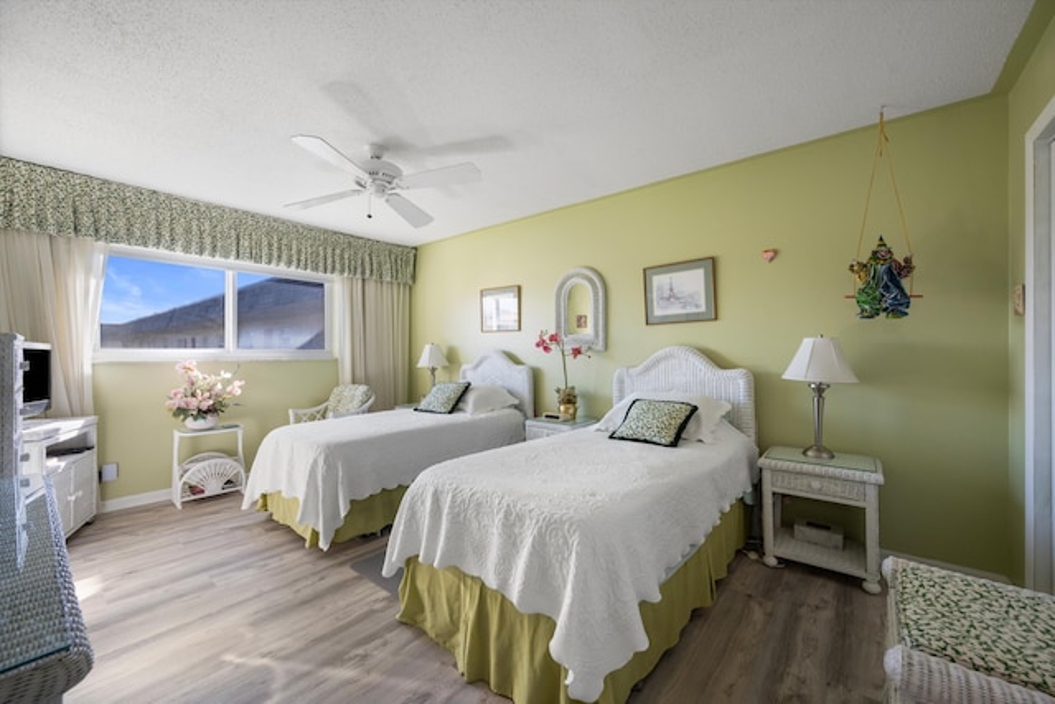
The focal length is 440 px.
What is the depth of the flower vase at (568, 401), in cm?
368.4
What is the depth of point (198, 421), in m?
3.580
